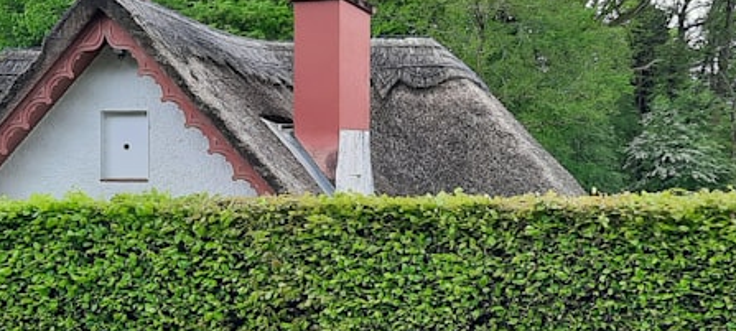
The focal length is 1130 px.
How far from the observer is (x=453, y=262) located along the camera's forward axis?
7952 millimetres

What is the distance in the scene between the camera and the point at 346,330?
7.94 metres

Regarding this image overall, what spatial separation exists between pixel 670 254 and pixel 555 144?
1888cm

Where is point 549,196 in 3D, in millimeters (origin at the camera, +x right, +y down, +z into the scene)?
(1272, 220, 8107)

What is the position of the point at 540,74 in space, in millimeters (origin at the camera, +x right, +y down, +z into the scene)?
(3854, -2034, 25693)

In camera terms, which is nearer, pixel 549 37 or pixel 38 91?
pixel 38 91

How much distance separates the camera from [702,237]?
7.93 metres

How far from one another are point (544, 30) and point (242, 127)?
15.7 metres

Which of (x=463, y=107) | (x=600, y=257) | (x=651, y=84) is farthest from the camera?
(x=651, y=84)

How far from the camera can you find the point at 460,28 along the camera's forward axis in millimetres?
24998

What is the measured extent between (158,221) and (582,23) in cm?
1972

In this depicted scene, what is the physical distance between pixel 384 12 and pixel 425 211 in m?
19.2

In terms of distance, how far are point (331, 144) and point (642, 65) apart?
21922 mm

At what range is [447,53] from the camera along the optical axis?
1677 centimetres

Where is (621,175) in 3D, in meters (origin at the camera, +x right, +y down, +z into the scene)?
(6.75, 0.26, 30.85)

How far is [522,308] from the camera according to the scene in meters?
7.96

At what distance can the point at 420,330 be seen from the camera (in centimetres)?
798

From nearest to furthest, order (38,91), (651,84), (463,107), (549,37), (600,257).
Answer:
(600,257) → (38,91) → (463,107) → (549,37) → (651,84)

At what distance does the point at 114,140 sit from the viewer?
11.8 meters

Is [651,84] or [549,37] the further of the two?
[651,84]

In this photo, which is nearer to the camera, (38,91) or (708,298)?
(708,298)

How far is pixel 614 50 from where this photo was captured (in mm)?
26828

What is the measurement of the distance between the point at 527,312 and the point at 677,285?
1.03m
